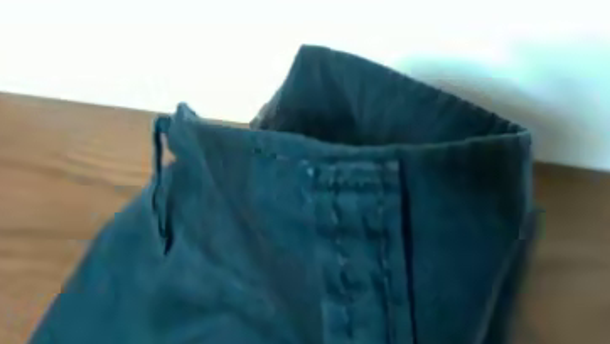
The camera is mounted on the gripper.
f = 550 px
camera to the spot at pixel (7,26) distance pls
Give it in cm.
47.7 cm
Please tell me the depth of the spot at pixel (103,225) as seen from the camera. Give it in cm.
45.9 cm
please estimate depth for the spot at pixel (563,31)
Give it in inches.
10.7 in
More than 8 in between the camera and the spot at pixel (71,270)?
Yes
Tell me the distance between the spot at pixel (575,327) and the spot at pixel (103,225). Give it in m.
0.359 m
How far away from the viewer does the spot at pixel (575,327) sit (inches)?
11.9 in
